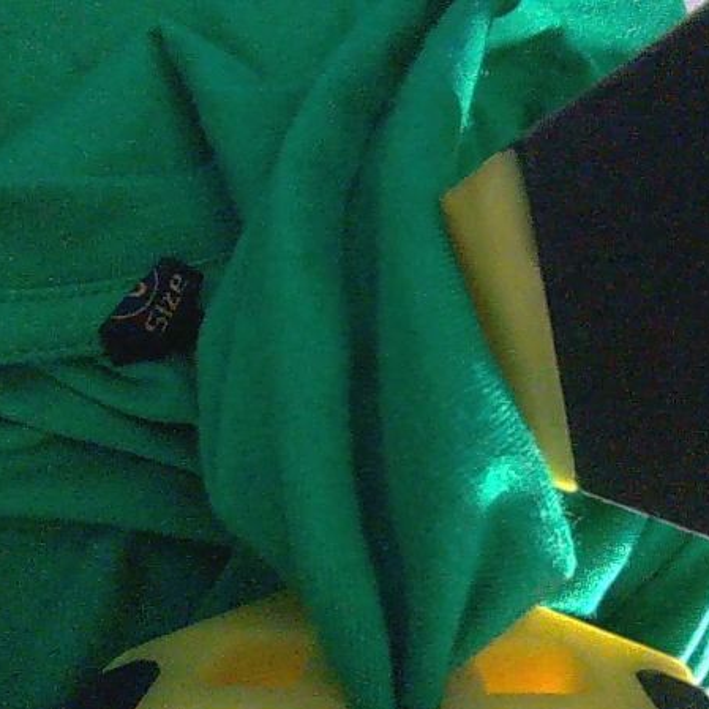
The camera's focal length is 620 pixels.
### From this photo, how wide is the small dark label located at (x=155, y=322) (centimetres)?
1.2 centimetres

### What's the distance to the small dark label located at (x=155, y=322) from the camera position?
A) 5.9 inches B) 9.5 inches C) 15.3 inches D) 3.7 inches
D

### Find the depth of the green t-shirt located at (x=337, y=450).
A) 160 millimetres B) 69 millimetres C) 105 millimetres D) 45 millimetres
B

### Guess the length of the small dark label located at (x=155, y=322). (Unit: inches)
0.7 inches

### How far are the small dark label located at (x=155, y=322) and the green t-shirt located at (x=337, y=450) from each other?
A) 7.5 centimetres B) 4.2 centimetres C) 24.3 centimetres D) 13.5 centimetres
B

